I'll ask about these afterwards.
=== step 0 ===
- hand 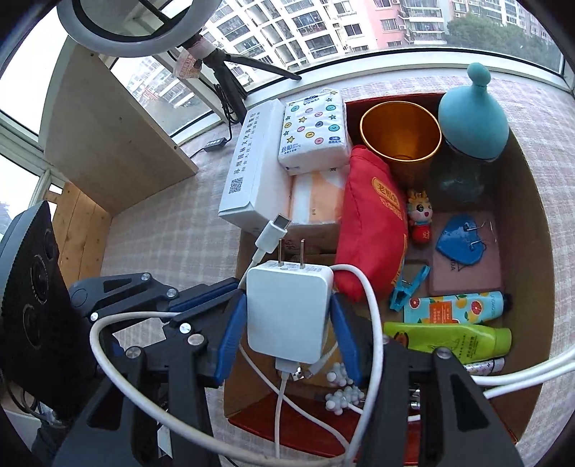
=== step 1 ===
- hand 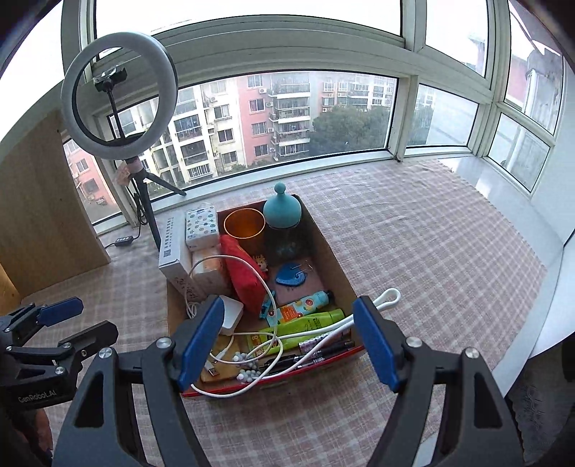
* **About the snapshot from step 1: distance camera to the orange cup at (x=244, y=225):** 16 inches
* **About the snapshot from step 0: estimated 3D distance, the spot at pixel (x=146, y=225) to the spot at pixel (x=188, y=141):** 9 inches
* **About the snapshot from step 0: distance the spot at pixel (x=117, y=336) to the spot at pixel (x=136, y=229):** 12 inches
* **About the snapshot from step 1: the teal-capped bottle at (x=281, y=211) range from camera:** 14 inches
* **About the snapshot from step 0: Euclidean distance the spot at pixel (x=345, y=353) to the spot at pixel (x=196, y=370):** 2 inches
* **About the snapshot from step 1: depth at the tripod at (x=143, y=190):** 15 inches
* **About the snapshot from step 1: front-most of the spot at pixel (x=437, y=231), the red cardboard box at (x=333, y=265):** the red cardboard box at (x=333, y=265)
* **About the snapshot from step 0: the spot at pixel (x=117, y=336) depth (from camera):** 17 inches
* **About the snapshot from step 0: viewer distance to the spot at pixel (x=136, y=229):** 20 inches
